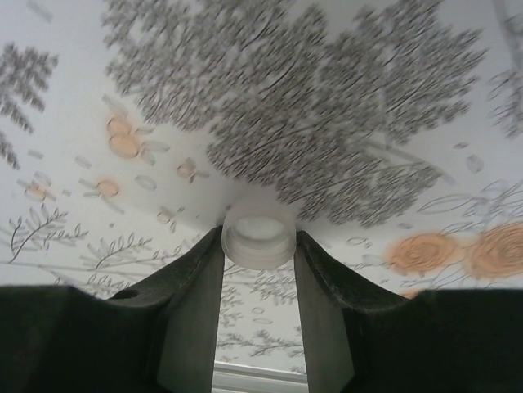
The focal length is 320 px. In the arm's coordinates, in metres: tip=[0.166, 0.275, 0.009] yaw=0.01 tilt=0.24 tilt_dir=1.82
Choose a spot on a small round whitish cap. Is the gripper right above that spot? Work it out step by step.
Small round whitish cap: at (258, 235)
Going straight down, the gripper lands at: (259, 236)
Error right in the picture ≈ 0.000 m
Error up in the picture ≈ 0.001 m
Picture right, in the arm's axes = (cos(yaw), sin(yaw)) = (cos(0.01), sin(0.01)) = (1.000, 0.010)
Picture up, in the arm's axes = (-sin(yaw), cos(yaw)) = (-0.010, 1.000)
Move = error right · picture right + error up · picture up = 0.000 · (1.000, 0.010) + 0.001 · (-0.010, 1.000) = (0.000, 0.001) m
Target = tip + move = (0.166, 0.275) + (0.000, 0.001) = (0.166, 0.276) m
Length of the move = √(0.000² + 0.001²) = 0.001 m
Lined up (within 0.02 m)? 0.001 < 0.02, so yes
